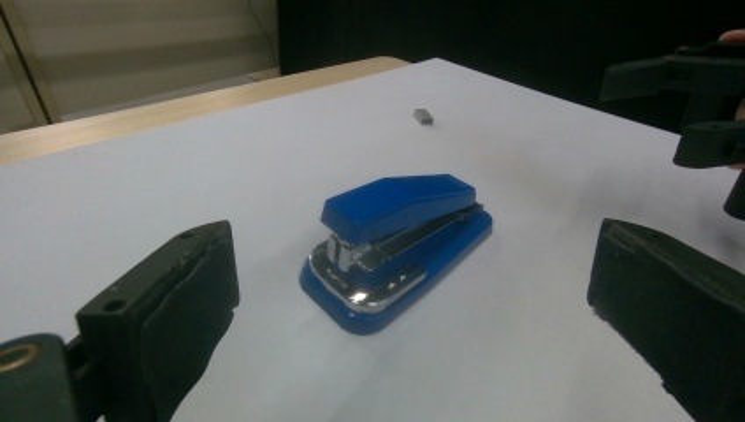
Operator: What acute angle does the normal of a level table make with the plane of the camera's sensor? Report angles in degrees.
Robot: 37
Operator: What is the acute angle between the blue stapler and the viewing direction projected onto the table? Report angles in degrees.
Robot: 42
